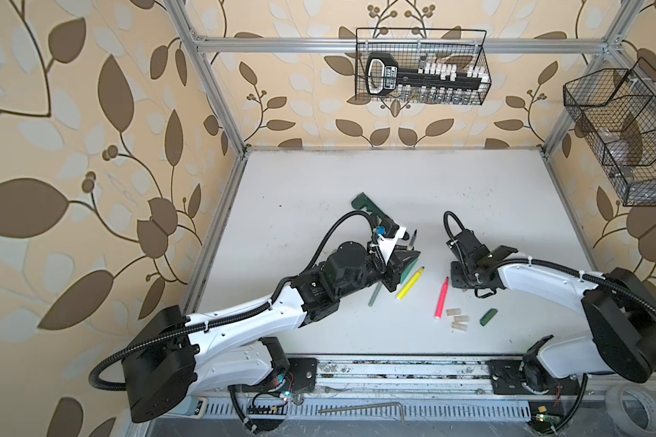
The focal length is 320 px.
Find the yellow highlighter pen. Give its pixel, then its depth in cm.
(412, 283), 89.2 cm
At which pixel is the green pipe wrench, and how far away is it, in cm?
(361, 202), 105.3 cm
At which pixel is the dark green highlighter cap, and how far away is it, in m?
(487, 316), 0.834 m
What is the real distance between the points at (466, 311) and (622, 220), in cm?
50.6
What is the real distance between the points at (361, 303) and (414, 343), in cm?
16.9
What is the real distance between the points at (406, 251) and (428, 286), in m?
0.240
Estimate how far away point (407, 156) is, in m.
1.231
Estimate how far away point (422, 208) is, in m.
1.054
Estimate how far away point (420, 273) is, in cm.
90.9
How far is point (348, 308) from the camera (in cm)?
85.9
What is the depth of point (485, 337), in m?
0.821
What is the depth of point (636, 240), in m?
0.849
